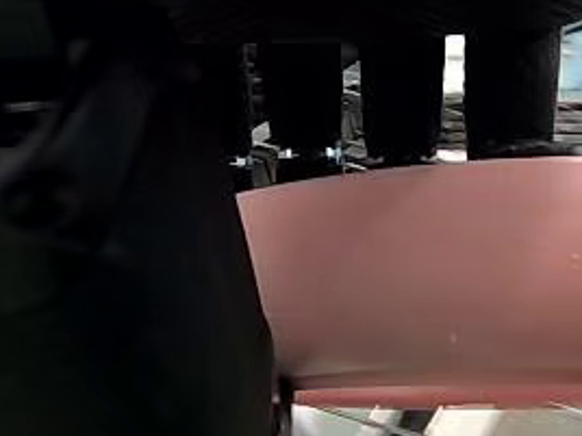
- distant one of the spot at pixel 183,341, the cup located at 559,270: the cup located at 559,270
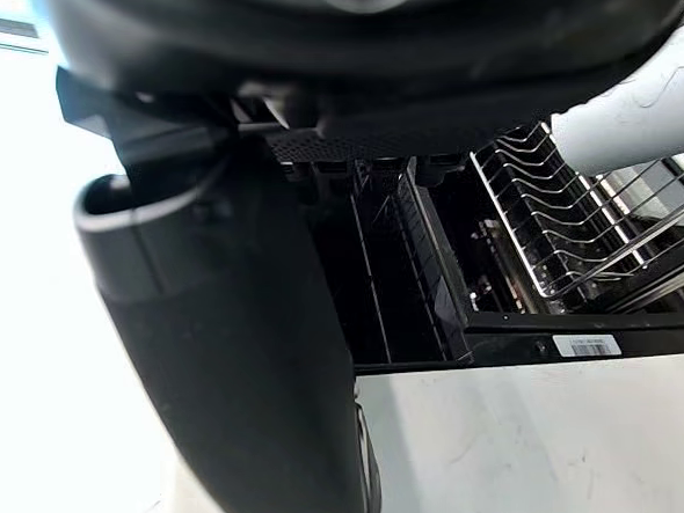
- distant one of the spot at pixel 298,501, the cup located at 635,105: the cup located at 635,105
